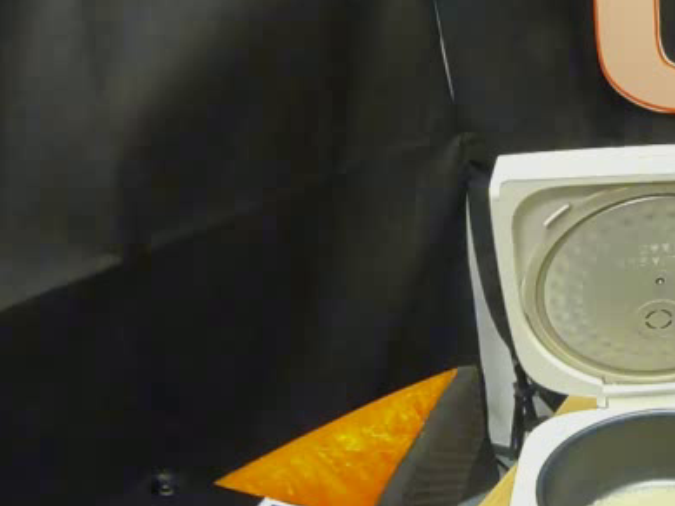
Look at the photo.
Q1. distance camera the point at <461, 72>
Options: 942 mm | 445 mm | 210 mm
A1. 942 mm

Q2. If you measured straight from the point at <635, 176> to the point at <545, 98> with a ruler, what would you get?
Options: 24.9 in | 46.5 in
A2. 24.9 in

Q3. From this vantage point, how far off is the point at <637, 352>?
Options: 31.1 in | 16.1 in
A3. 16.1 in

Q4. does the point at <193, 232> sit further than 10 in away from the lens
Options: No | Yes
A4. Yes

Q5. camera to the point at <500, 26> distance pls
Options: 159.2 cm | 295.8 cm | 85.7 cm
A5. 85.7 cm

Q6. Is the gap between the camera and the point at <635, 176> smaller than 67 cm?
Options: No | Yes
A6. Yes

